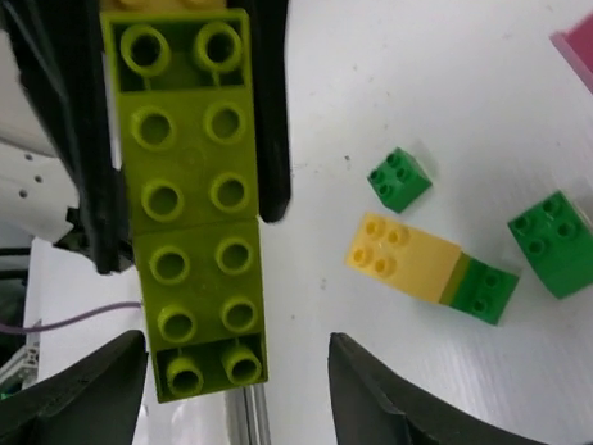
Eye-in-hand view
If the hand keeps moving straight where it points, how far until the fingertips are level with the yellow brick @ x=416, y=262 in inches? 3.4
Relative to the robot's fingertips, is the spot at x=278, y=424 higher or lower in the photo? lower
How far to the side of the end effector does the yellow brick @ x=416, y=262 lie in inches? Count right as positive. 3.3
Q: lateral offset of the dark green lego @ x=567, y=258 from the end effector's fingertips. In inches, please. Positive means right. 6.5
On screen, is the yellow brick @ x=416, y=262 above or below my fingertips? above
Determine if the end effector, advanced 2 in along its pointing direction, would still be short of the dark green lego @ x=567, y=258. yes
